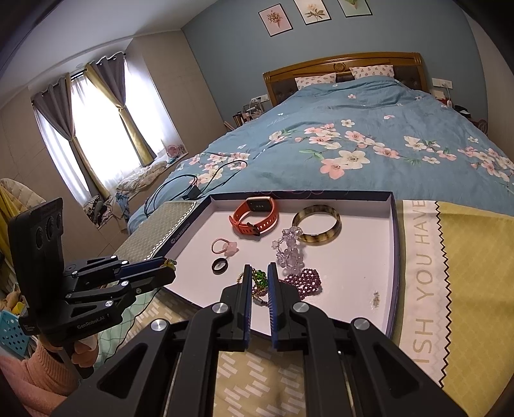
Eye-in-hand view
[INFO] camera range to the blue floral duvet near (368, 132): 62 cm
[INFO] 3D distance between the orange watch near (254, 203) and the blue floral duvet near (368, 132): 62 cm
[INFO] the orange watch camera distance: 30 cm
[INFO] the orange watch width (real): 7 cm
